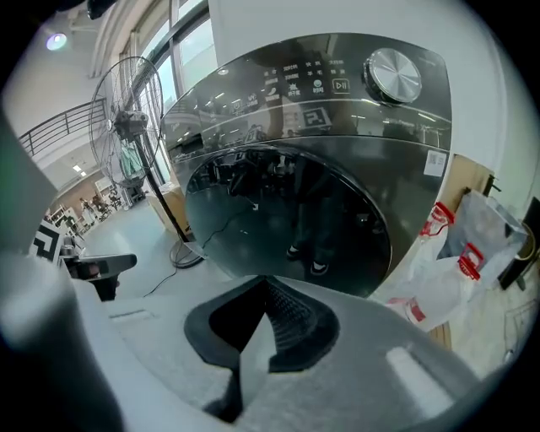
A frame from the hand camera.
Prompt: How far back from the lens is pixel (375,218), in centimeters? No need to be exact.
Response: Close to 13 centimeters.

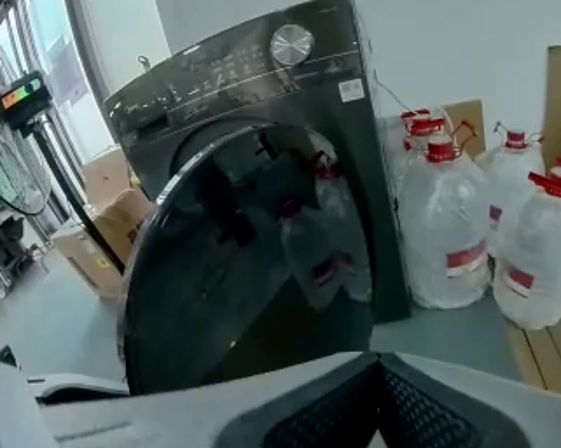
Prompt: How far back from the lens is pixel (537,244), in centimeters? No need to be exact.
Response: Close to 44 centimeters.

